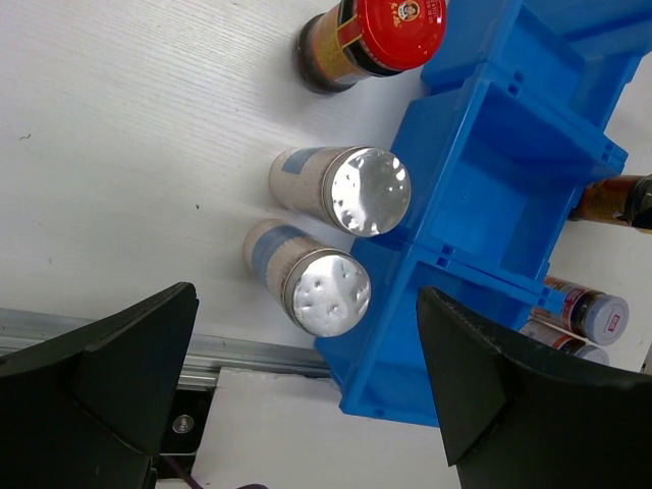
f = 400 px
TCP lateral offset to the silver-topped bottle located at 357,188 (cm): right 3
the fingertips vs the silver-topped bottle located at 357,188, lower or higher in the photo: lower
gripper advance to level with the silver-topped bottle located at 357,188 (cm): 11
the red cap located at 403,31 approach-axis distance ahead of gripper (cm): 18
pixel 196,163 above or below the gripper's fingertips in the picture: above
